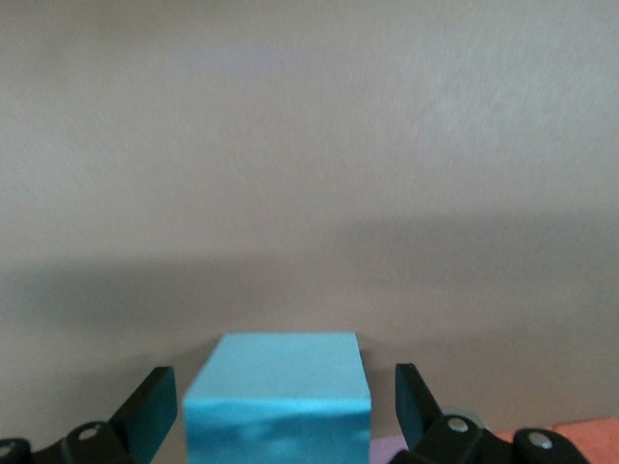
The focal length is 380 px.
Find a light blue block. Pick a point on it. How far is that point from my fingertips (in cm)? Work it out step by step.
Where the fingertips would meet: pixel (287, 369), depth ≈ 16.4 cm
Light blue block: pixel (274, 398), depth ≈ 12.2 cm
Forward = object depth - fingertip depth = 12.2 - 16.4 = -4.2 cm
Right of the fingertips ≈ -0.2 cm
Down from the fingertips ≈ -0.6 cm
Distance = √(forward² + right² + down²) = √((-4.2)² + (-0.2)² + (-0.6)²) = 4.2 cm
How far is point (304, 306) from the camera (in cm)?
17.8
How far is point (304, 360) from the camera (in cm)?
15.0
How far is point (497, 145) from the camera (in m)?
0.17
